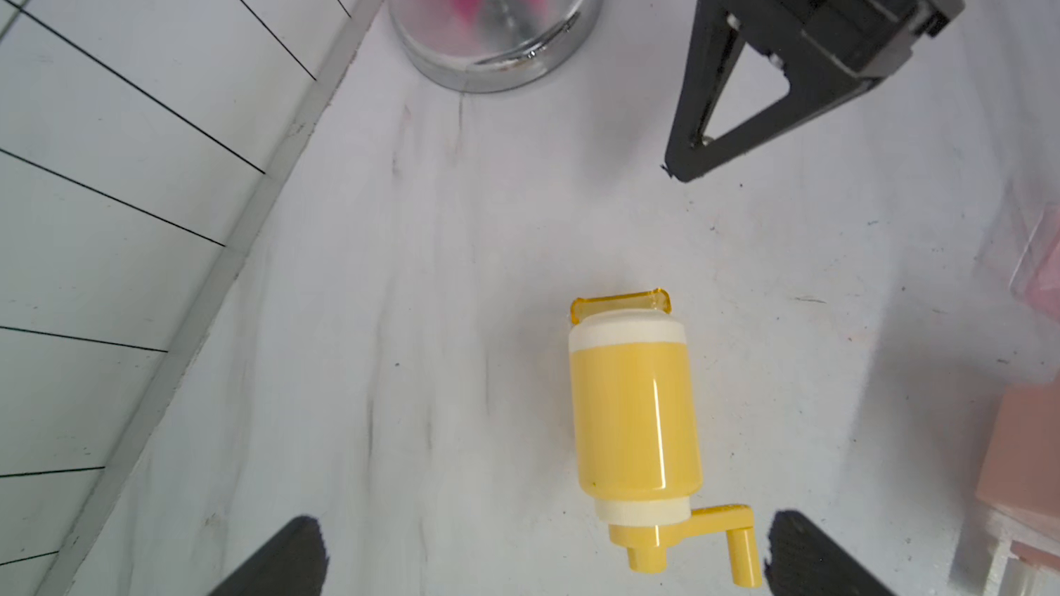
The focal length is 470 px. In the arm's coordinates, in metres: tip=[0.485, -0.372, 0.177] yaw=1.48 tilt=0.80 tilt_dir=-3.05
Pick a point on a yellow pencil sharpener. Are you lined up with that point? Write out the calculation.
Yellow pencil sharpener: at (641, 476)
Where the gripper would land if lowered straight down: (573, 469)
Offset right in the image: about 0.029 m
Offset up in the image: about 0.004 m
Image right, in the arm's axes = (cos(yaw), sin(yaw)) = (cos(1.48), sin(1.48)) = (0.091, 0.996)
Image up, in the arm's axes = (-sin(yaw), cos(yaw)) = (-0.996, 0.091)
Move = offset right * image right + offset up * image up = 0.029 * (0.091, 0.996) + 0.004 * (-0.996, 0.091) = (-0.001, 0.029) m
Goal = tip + move = (0.485, -0.372) + (-0.001, 0.029) = (0.484, -0.343) m
Length of the move = sqrt((-0.001)^2 + 0.029^2) = 0.029 m
Lined up (within 0.02 m)? 0.029 >= 0.02, so no
